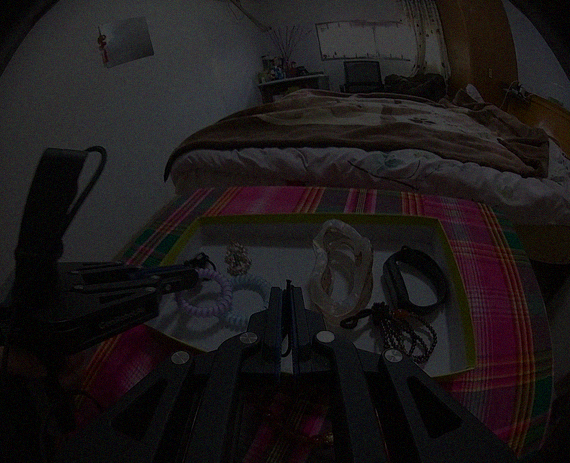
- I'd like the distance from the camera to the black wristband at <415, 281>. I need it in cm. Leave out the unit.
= 17.1
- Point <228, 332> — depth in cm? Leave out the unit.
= 17.3
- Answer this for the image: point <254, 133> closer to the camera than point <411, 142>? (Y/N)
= N
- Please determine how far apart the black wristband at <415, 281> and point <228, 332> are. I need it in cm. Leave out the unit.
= 17.2
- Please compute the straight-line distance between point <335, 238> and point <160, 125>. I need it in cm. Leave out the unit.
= 157.9
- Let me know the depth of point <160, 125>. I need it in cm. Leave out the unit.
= 120.7
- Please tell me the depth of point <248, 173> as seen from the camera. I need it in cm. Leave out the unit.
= 64.8
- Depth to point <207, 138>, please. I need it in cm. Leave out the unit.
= 72.8
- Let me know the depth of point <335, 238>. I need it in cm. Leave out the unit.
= 18.5
